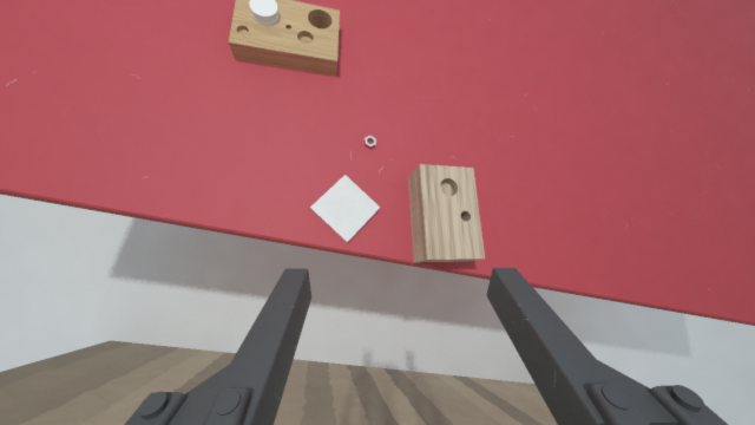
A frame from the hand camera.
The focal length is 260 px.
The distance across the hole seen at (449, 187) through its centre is 21 mm.
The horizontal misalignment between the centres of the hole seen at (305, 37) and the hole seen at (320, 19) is 35 mm.
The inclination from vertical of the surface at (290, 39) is 89°.
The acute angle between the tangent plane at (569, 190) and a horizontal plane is 0°.
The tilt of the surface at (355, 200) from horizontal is 0°.
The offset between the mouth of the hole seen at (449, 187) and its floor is 12 mm.
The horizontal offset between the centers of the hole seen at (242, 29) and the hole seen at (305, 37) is 69 mm.
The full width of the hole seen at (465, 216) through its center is 12 mm.
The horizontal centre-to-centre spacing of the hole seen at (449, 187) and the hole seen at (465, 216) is 36 mm.
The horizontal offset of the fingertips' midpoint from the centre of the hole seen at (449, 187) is 147 mm.
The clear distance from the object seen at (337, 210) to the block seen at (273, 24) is 139 mm.
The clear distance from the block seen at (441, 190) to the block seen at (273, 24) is 161 mm.
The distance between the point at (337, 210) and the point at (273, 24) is 233 mm.
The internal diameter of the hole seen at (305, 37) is 19 mm.
